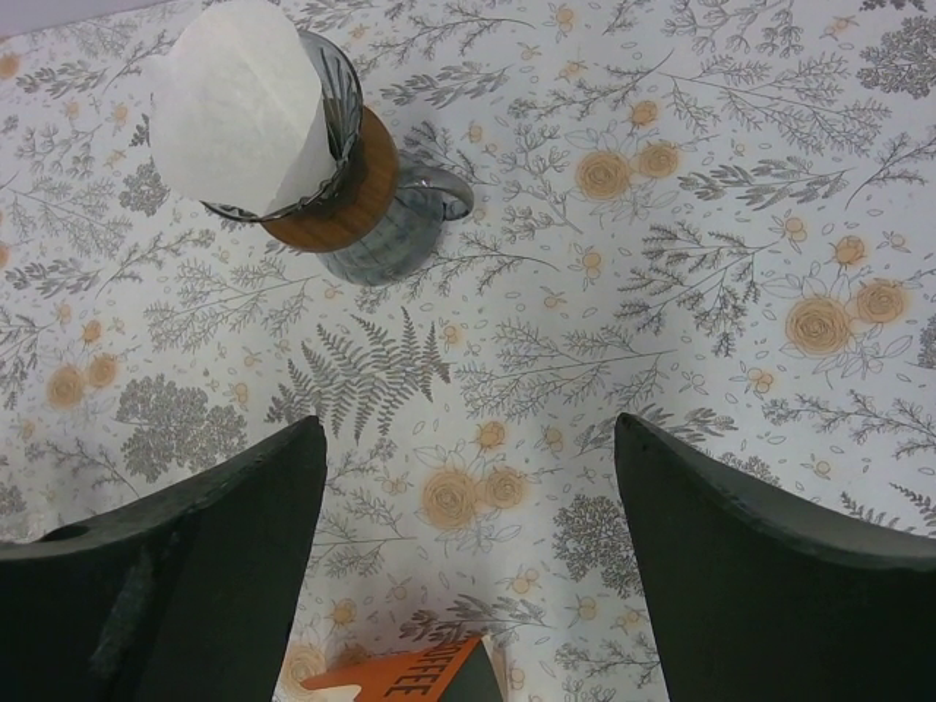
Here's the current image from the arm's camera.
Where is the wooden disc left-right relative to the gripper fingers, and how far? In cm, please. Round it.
10 centimetres to the left
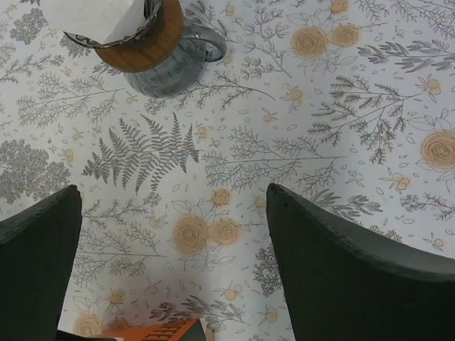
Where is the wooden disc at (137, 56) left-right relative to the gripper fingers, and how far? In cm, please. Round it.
4 centimetres to the left
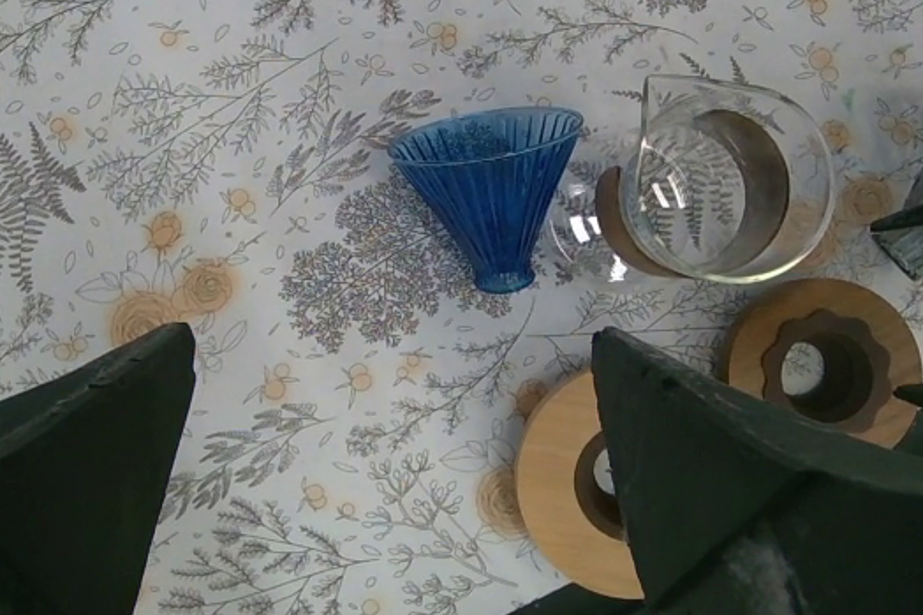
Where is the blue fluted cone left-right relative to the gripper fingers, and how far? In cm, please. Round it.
4 centimetres to the right
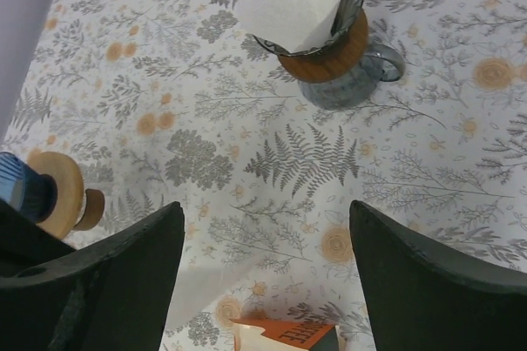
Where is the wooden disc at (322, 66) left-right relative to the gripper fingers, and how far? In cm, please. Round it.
6 centimetres to the right
